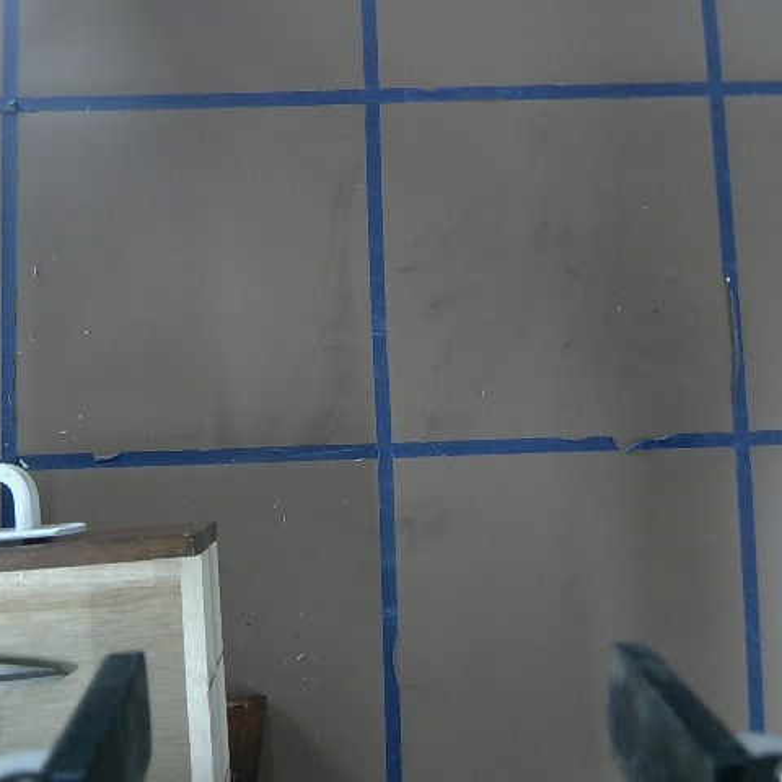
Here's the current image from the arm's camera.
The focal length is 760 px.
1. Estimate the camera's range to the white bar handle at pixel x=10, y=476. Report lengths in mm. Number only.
460
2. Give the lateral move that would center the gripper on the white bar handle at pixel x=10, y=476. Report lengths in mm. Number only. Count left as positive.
200
